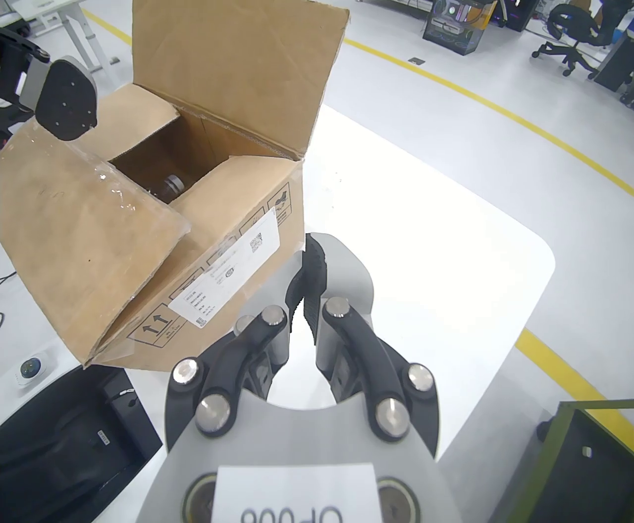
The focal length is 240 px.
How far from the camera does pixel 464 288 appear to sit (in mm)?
343

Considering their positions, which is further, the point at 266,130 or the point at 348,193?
the point at 348,193

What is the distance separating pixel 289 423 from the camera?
0.06 m

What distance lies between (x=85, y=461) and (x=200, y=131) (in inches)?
29.96

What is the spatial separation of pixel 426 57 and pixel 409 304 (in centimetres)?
259.1

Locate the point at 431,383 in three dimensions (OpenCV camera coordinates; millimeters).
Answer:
(36, 37, 67)

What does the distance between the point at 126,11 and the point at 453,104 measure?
4075 millimetres

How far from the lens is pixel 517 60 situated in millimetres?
2022

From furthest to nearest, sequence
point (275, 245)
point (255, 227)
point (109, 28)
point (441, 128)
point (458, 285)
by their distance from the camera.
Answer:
point (109, 28)
point (441, 128)
point (458, 285)
point (275, 245)
point (255, 227)

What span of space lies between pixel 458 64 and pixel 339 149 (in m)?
2.39

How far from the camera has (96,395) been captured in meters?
0.59

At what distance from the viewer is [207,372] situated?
7.0cm

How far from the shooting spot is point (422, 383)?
0.217ft

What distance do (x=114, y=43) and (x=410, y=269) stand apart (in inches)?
140.46

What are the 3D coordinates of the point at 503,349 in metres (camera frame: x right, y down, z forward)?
(0.268, 0.127, 0.304)

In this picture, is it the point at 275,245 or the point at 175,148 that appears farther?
the point at 175,148

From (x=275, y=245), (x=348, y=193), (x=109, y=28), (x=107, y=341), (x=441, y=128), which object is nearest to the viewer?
(x=107, y=341)

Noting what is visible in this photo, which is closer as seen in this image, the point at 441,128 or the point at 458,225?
the point at 458,225

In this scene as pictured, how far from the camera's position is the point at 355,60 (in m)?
1.89

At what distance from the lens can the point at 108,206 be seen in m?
0.20

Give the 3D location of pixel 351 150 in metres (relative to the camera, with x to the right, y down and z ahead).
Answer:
(0.093, -0.215, 0.482)

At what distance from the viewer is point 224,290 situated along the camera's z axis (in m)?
0.25

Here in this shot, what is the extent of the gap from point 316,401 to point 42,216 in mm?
341
